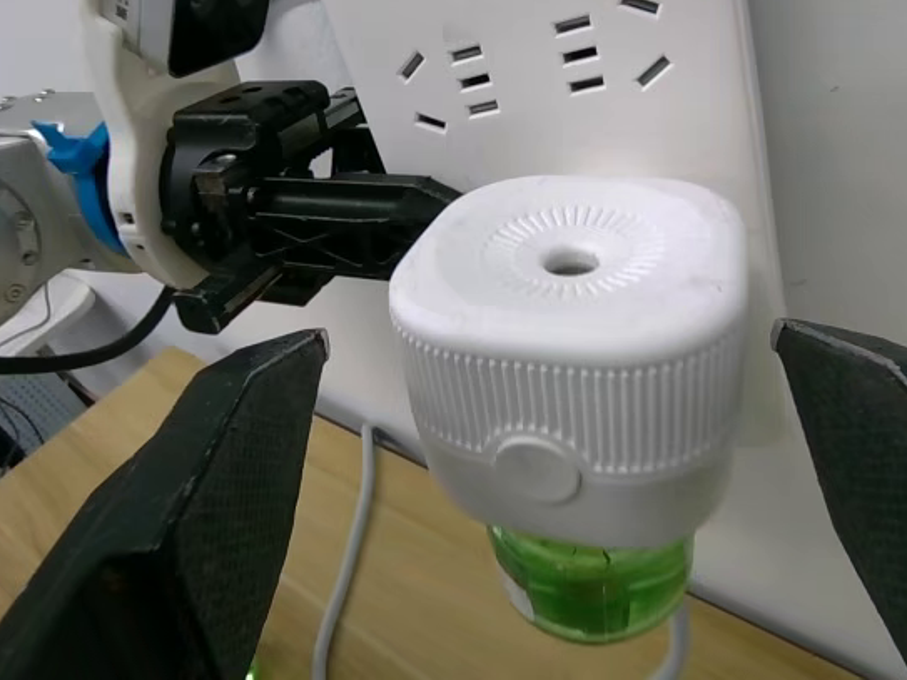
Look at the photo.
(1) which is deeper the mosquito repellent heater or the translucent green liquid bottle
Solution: the translucent green liquid bottle
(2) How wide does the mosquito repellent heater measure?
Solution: 0.051 m
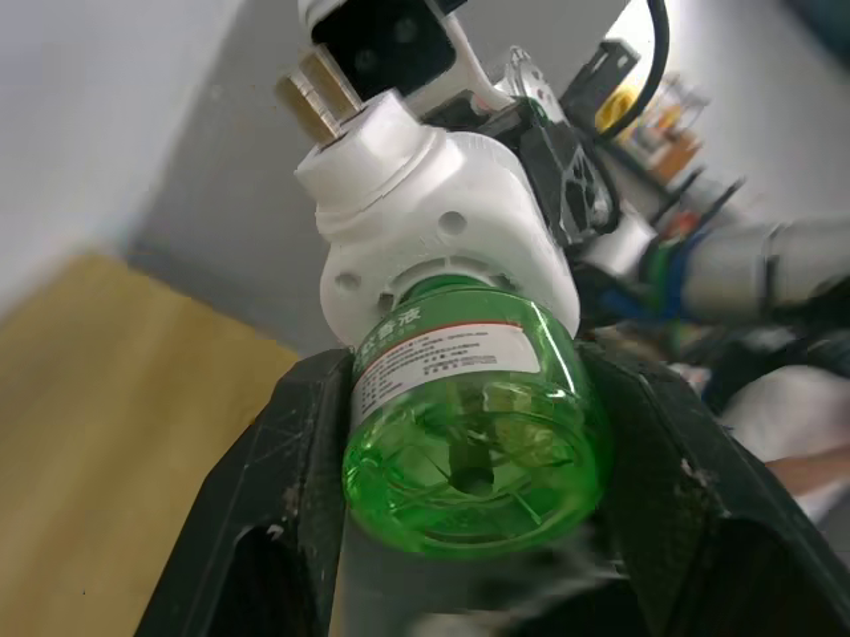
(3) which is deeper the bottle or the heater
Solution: the heater
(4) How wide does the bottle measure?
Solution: 0.034 m
